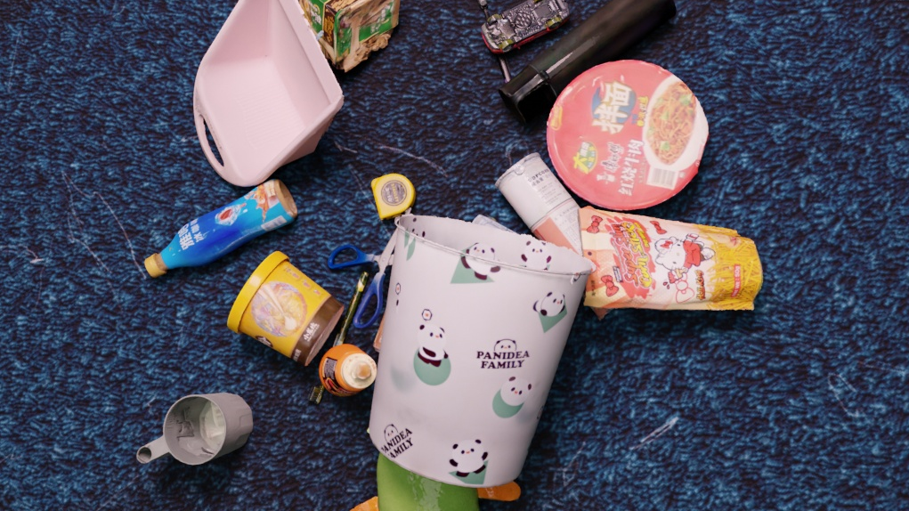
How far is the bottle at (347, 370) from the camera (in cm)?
100.7
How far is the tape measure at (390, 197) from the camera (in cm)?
110.3
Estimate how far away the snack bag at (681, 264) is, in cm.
97.5
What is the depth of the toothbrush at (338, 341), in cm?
108.8
